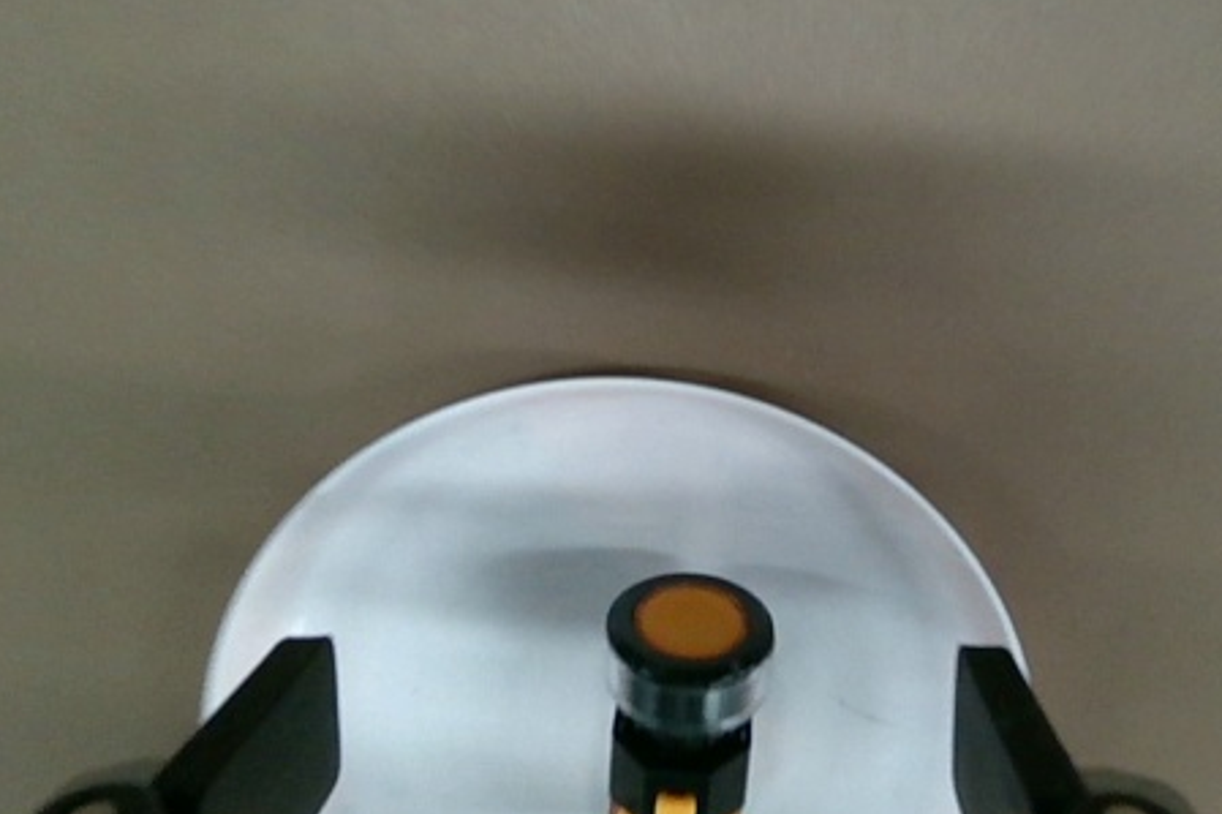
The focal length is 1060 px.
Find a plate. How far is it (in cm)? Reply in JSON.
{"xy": [474, 529], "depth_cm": 23.4}
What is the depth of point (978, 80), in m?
0.22
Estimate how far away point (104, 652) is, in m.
0.25
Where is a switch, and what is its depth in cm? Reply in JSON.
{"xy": [687, 706], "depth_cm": 20.5}
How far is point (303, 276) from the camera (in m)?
0.23
